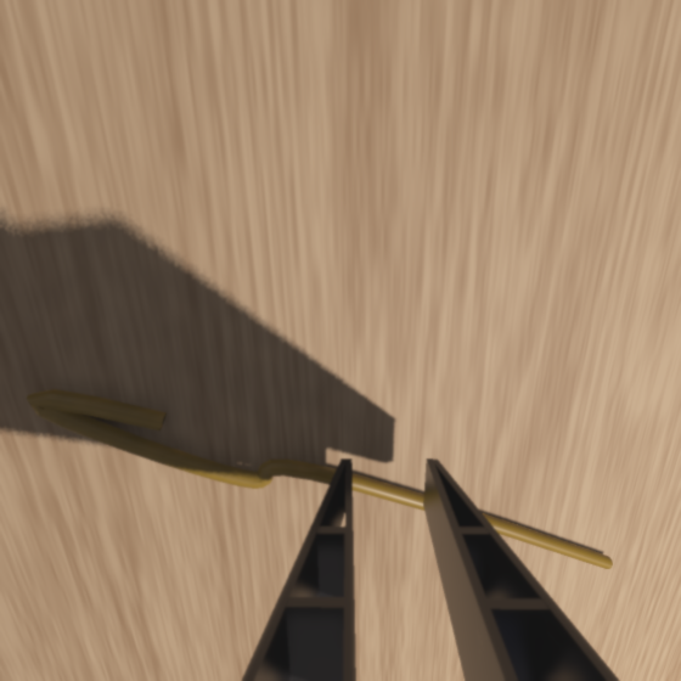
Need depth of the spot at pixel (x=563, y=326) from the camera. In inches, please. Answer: 5.1
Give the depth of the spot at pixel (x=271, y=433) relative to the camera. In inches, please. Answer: 4.9
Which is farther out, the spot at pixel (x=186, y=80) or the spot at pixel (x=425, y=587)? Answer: spot at pixel (x=425, y=587)
